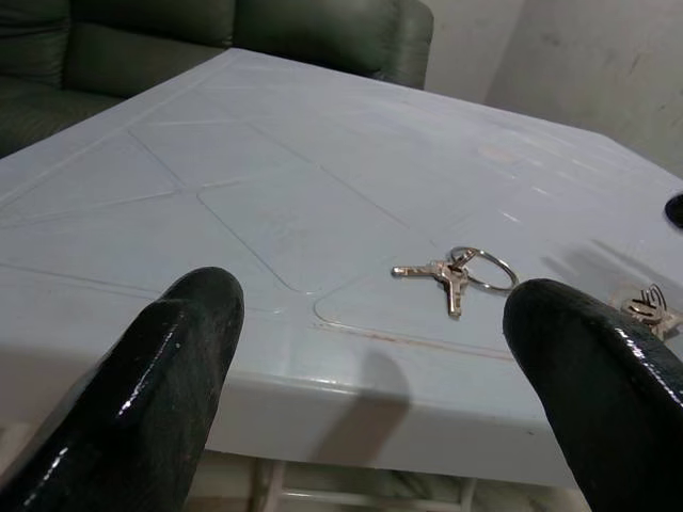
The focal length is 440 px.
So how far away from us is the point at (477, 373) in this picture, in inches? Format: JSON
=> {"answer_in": 7.1}
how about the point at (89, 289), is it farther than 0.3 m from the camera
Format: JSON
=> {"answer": false}
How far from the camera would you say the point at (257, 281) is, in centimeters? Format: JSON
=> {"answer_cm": 19.8}
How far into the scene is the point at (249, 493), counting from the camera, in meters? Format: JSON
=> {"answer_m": 0.831}
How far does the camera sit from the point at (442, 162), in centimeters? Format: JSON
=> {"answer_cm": 44.8}
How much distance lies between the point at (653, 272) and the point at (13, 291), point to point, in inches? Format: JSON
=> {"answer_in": 15.5}
